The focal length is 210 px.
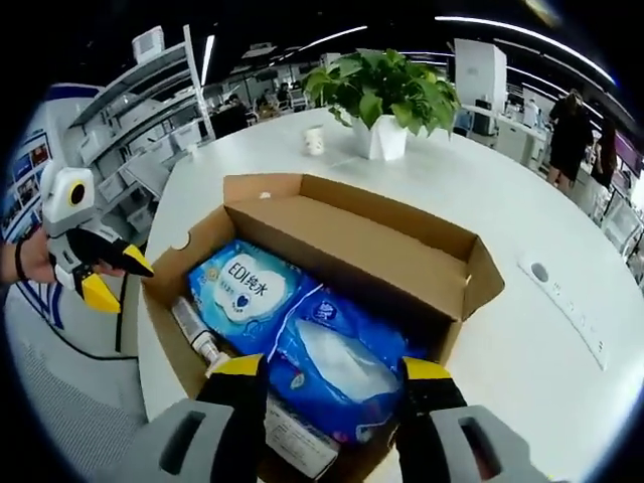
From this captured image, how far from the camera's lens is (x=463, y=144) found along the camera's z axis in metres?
0.61

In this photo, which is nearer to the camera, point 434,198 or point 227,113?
point 434,198

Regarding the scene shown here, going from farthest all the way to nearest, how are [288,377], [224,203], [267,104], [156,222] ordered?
1. [267,104]
2. [156,222]
3. [224,203]
4. [288,377]

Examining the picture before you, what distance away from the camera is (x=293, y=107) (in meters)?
4.11

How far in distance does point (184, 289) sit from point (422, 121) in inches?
22.27

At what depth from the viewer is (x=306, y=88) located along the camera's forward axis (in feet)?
1.24

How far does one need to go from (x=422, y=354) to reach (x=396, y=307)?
0.139 ft

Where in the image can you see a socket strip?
(559,295)

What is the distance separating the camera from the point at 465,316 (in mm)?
119

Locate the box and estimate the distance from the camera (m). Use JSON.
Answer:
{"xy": [363, 231], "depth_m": 0.246}

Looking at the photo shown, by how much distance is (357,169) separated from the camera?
1.536ft

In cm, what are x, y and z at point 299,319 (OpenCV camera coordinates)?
(-2.7, 5.2, 17.8)

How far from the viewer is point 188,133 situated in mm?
1372

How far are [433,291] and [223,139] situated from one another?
1408 mm

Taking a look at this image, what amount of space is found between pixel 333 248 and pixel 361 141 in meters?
0.43

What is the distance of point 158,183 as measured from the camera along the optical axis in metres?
0.67

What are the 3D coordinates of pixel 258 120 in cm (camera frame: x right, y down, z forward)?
(-169.9, -325.4, 401.3)

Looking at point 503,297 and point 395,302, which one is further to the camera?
point 503,297

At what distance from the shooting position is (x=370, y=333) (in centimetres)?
16.0

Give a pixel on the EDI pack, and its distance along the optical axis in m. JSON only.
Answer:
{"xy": [242, 287], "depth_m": 0.229}
